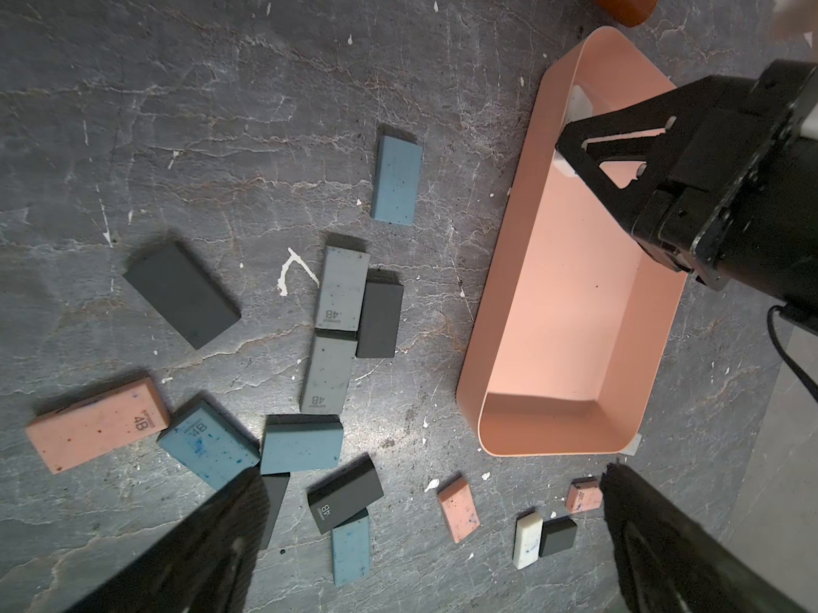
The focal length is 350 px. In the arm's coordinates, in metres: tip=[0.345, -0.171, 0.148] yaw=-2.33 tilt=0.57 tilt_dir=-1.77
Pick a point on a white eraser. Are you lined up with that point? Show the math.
White eraser: at (531, 522)
Where the gripper would land: (335, 353)
Error right in the picture: about 0.166 m
Error up in the picture: about -0.181 m
Picture right, in the arm's axes = (cos(yaw), sin(yaw)) = (cos(-2.33), sin(-2.33)) = (-0.688, -0.725)
Picture up, in the arm's axes = (-sin(yaw), cos(yaw)) = (0.725, -0.688)
Move = error right * picture right + error up * picture up = 0.166 * (-0.688, -0.725) + (-0.181) * (0.725, -0.688) = (-0.245, 0.004) m
Goal = tip + move = (0.345, -0.171) + (-0.245, 0.004) = (0.100, -0.167) m
Length of the move = sqrt((-0.245)^2 + 0.004^2) = 0.245 m
Lined up (within 0.02 m)? 0.245 >= 0.02, so no
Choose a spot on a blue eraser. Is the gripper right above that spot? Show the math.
Blue eraser: at (397, 159)
Where the gripper would land: (335, 353)
Error right in the picture: about 0.040 m
Error up in the picture: about 0.103 m
Picture right, in the arm's axes = (cos(yaw), sin(yaw)) = (cos(-2.33), sin(-2.33)) = (-0.688, -0.725)
Picture up, in the arm's axes = (-sin(yaw), cos(yaw)) = (0.725, -0.688)
Move = error right * picture right + error up * picture up = 0.040 * (-0.688, -0.725) + 0.103 * (0.725, -0.688) = (0.047, -0.100) m
Goal = tip + move = (0.345, -0.171) + (0.047, -0.100) = (0.392, -0.271) m
Length of the move = sqrt(0.047^2 + (-0.100)^2) = 0.110 m
Lined up (within 0.02 m)? 0.110 >= 0.02, so no
